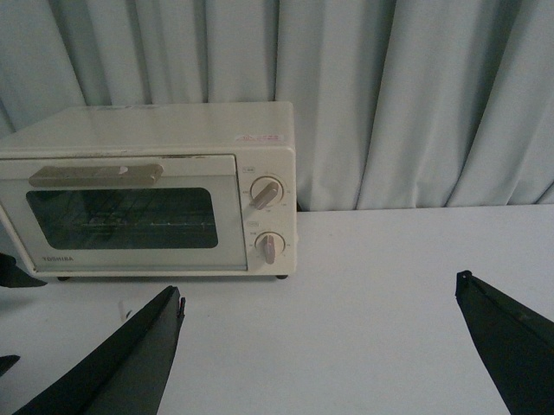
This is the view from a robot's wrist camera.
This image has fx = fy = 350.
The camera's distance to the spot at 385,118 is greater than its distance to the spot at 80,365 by 0.458 m.
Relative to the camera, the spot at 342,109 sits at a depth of 0.537 m.
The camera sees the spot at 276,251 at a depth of 0.430 m.
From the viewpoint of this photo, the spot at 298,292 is 0.466 m away.
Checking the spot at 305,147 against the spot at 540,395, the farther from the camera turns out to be the spot at 305,147.
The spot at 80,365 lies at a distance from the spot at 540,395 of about 0.097 m.
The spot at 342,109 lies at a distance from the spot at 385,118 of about 0.067 m.
